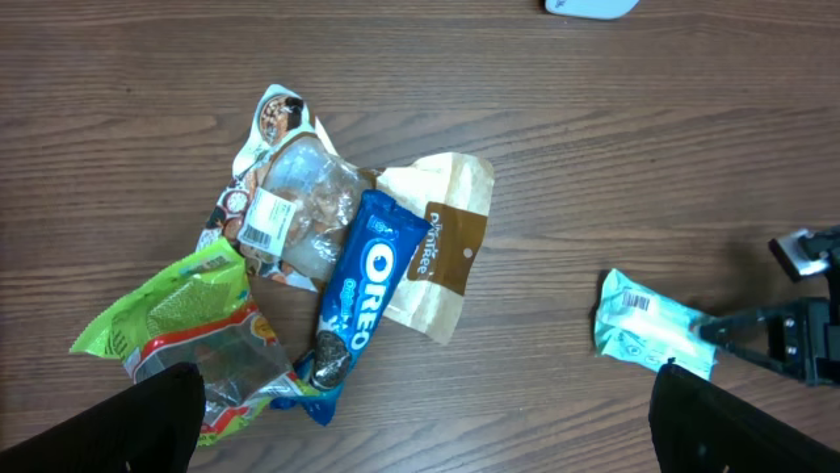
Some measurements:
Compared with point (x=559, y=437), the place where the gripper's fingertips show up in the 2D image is higher.
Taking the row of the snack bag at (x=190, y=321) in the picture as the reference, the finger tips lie below it.
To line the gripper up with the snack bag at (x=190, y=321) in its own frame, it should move 16.9cm to the left and 11.9cm down.
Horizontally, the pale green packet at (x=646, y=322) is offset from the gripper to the right.
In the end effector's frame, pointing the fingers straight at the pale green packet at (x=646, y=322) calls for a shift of 20.4cm to the right and 16.6cm down.
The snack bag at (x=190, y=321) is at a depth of 31.0cm.
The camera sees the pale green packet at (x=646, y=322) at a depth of 38.5cm.
